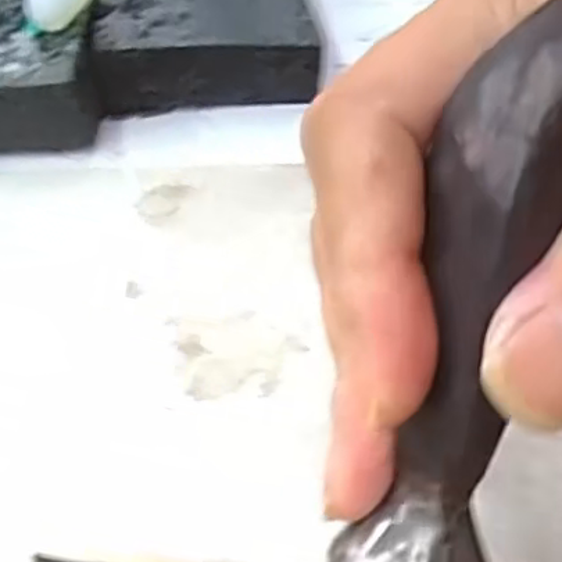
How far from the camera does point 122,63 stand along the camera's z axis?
304 mm

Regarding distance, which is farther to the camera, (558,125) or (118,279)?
(118,279)

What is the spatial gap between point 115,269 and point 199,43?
92mm

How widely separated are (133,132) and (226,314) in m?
0.095

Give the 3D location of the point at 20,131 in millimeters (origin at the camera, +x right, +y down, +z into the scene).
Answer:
(-99, -57, 304)

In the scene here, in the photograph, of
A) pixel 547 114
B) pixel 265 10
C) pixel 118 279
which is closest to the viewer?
pixel 547 114

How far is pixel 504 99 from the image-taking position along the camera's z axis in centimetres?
11.7

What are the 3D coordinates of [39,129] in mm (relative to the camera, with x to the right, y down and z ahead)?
(-91, -58, 304)

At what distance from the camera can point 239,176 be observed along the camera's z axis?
1.002 ft

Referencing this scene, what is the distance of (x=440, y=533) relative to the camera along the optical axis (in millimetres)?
141

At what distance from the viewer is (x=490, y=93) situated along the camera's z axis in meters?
0.119

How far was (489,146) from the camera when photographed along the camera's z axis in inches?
4.61

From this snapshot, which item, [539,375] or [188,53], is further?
[188,53]

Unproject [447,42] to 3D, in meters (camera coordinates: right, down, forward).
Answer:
(0.028, -0.040, 0.131)

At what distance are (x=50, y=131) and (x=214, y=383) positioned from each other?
12.0 centimetres

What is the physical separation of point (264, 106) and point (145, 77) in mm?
50

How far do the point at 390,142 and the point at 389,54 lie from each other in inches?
0.68

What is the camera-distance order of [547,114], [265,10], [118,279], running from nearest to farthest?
[547,114] → [118,279] → [265,10]

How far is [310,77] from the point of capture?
0.317m

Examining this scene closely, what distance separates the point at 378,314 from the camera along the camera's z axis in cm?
12.5

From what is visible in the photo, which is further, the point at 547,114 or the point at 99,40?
the point at 99,40

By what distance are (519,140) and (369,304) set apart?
0.110ft

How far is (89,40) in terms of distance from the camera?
0.300 m
